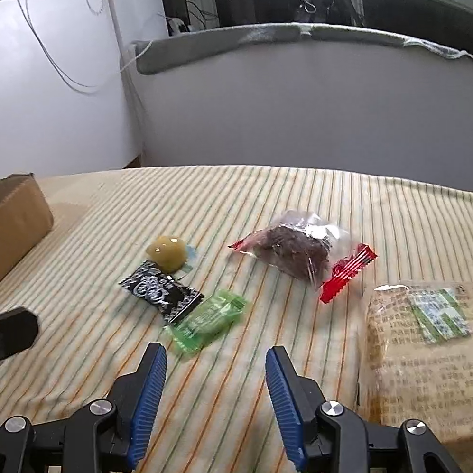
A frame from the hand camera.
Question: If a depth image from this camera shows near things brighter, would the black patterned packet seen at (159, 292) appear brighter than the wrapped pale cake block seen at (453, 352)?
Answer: No

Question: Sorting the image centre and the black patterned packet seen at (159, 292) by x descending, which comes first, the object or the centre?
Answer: The centre

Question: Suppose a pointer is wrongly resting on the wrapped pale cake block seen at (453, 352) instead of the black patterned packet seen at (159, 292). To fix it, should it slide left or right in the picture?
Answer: Left

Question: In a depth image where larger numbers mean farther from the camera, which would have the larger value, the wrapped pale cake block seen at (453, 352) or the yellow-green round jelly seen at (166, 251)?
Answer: The yellow-green round jelly

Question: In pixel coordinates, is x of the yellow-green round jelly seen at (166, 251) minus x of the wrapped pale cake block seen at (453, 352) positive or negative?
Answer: Negative

